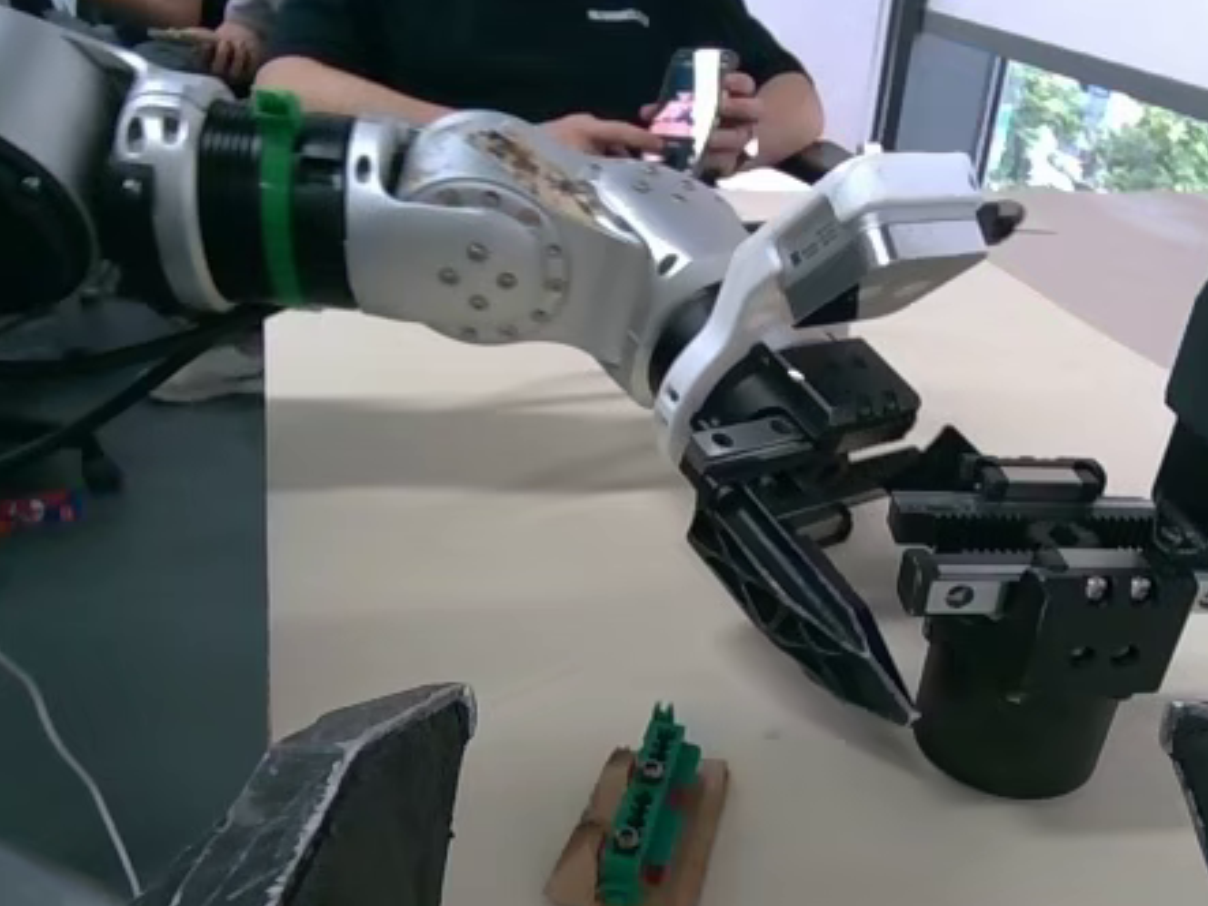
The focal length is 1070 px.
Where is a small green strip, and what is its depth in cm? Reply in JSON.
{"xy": [276, 110], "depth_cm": 29.0}
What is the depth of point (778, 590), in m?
0.256
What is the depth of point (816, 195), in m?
0.247
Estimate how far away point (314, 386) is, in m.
0.394
